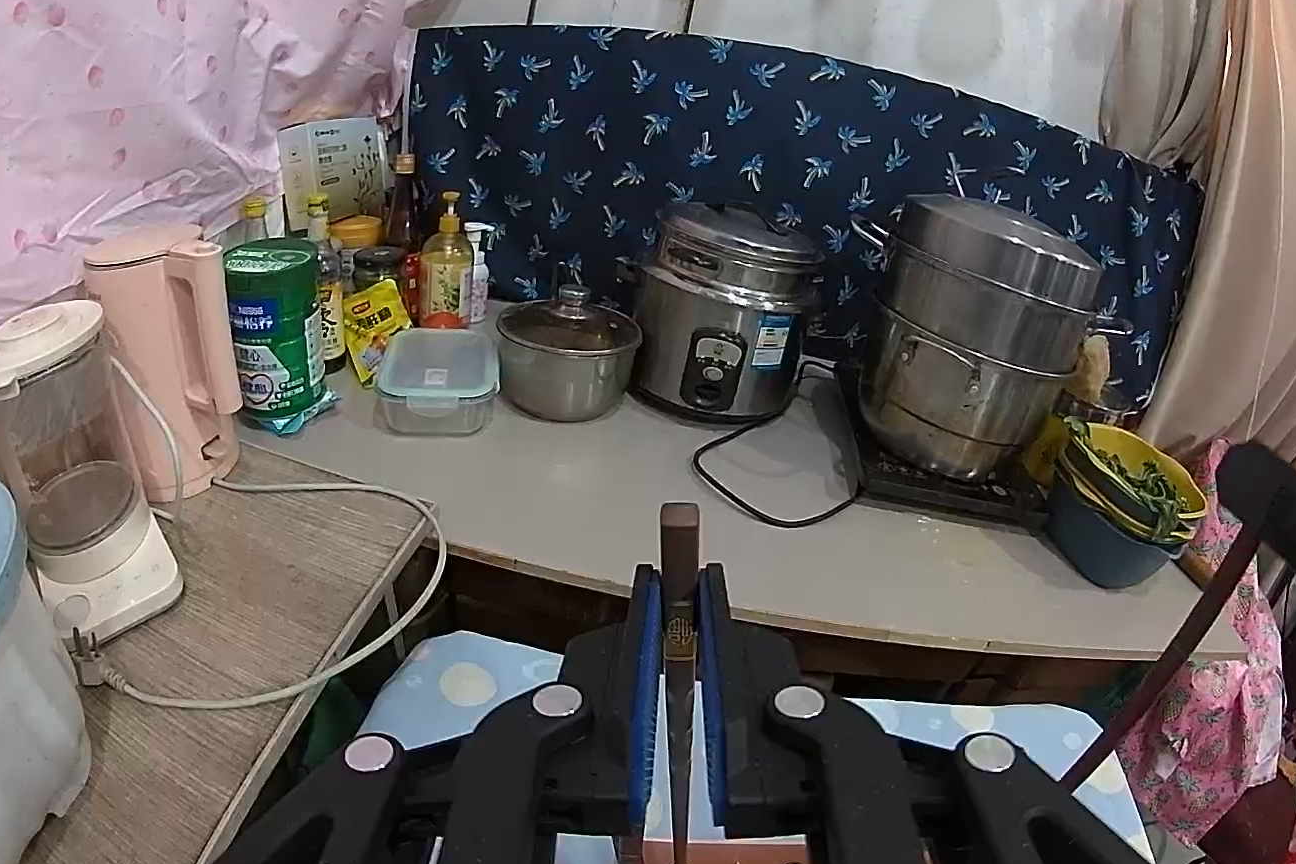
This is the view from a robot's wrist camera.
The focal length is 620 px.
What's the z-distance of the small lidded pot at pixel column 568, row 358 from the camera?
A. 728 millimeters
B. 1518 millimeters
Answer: A
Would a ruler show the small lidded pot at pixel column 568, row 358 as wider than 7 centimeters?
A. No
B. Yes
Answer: B
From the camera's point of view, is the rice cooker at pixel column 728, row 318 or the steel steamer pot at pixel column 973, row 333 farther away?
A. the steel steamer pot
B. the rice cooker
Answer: B
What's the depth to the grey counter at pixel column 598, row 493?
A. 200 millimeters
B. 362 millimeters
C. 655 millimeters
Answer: C
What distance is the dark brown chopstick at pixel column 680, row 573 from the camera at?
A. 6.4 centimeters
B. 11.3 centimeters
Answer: B
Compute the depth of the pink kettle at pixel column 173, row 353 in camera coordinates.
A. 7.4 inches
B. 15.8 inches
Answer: B
